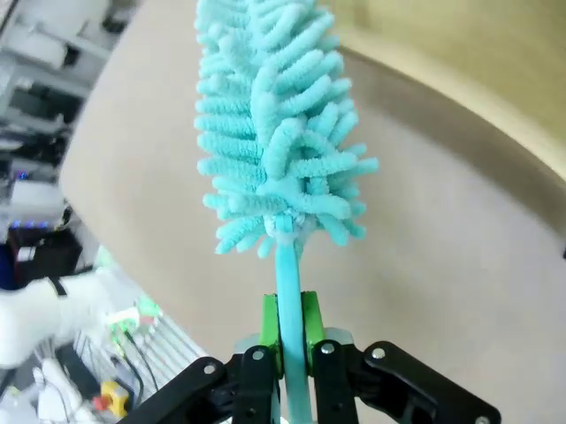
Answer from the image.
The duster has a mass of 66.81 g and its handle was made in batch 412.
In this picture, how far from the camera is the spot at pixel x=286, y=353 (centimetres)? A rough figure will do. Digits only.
11
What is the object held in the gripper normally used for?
It is used for wiping dust off surfaces.
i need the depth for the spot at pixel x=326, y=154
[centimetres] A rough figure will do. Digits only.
12
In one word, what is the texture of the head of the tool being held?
Fluffy
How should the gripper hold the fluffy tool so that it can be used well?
Grip it firmly by the handle and keep the soft strands free to touch the surface.
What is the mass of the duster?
66.81 g
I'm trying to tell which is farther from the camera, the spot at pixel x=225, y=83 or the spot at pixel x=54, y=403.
spot at pixel x=54, y=403
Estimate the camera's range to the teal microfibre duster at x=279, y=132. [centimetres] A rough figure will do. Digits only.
11
